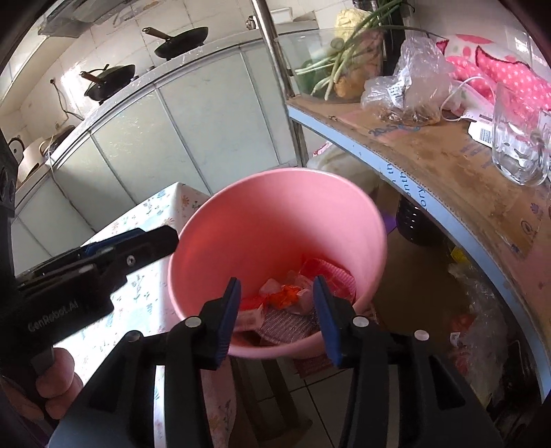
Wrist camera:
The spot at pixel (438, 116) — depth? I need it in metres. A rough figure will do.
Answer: 0.20
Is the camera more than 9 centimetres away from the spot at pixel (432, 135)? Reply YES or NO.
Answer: YES
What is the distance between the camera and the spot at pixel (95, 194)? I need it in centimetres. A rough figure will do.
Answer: 81
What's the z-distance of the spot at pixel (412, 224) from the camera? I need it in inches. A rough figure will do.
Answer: 20
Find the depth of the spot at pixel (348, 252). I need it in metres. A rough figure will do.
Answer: 0.28
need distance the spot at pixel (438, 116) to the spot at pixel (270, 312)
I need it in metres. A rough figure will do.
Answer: 0.38
